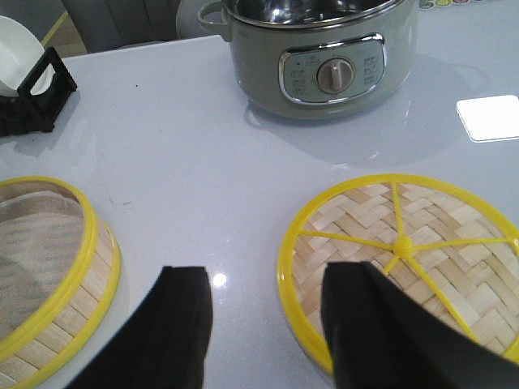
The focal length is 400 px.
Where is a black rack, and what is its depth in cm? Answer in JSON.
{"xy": [26, 113], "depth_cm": 61.3}
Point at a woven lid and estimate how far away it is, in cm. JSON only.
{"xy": [446, 247], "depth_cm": 34.3}
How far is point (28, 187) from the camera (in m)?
0.453
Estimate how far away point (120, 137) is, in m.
0.584
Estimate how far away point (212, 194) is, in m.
0.479
